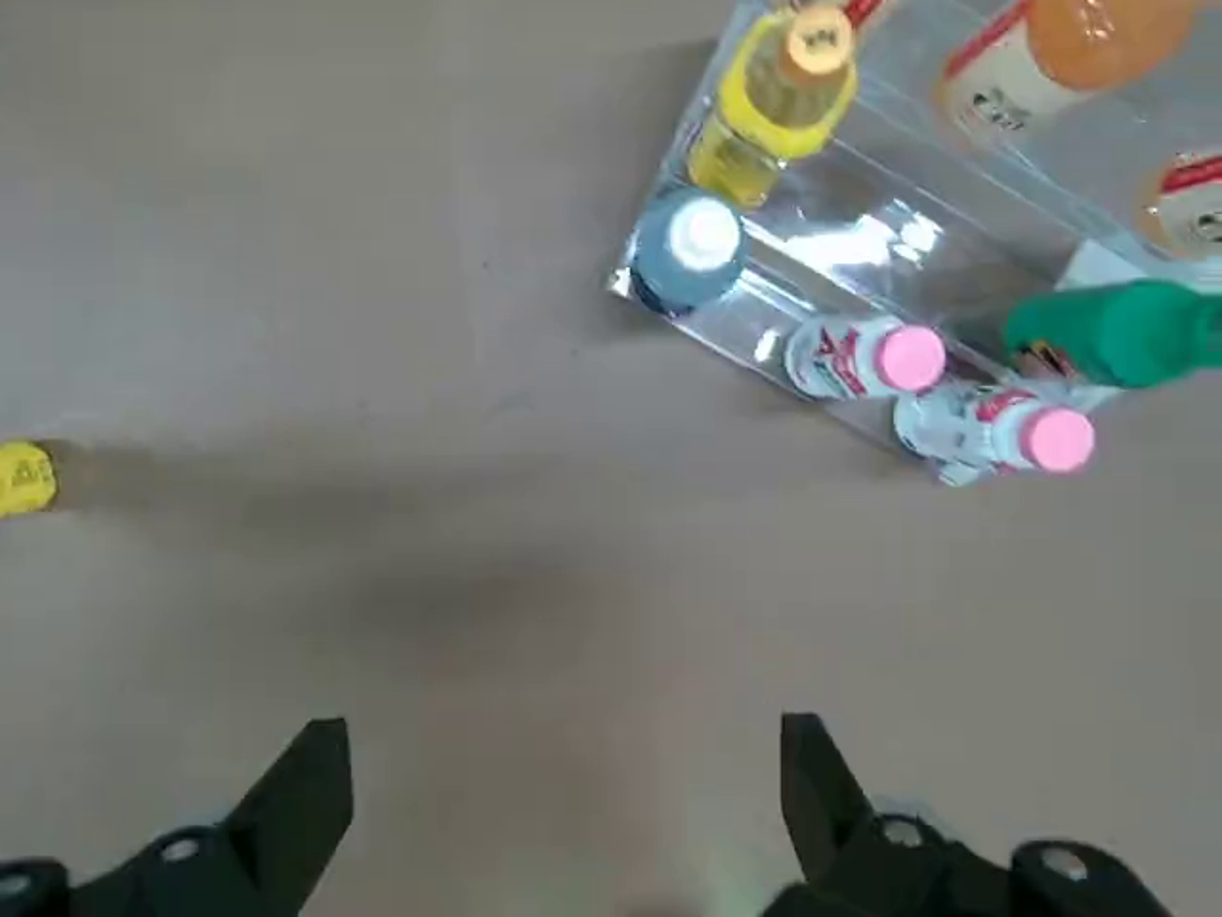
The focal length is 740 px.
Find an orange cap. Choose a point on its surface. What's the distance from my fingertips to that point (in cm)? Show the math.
Where the fingertips would meet: pixel (573, 720), depth: about 15.6 cm
Orange cap: pixel (816, 48), depth: about 31.3 cm
Forward = object depth - fingertip depth = 31.3 - 15.6 = 15.7 cm
Right of the fingertips: about 9.5 cm
Down from the fingertips: about -23.1 cm
Distance = sqrt(forward^2 + right^2 + down^2) = sqrt(15.7^2 + 9.5^2 + (-23.1)^2) = 29.5 cm
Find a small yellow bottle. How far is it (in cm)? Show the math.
Position in the image: (787, 90)
Opposite edges: (723, 75), (833, 129)
Size in the image = sqrt((833 - 723)^2 + (129 - 75)^2) = 123 px
Actual size: about 6.0 cm
Depth = focal length * actual size / size in the image = 740 * 6.0 / 123 = 36.1 cm
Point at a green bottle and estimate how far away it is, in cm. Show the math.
Position in the image: (1142, 333)
Opposite edges: (1113, 287), (1113, 384)
Size in the image = 384 - 287 = 97 px
Actual size: about 5.7 cm
Depth = focal length * actual size / size in the image = 740 * 5.7 / 97 = 43.5 cm
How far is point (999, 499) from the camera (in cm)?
66.3
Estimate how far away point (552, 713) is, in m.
0.687
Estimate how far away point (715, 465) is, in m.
0.656
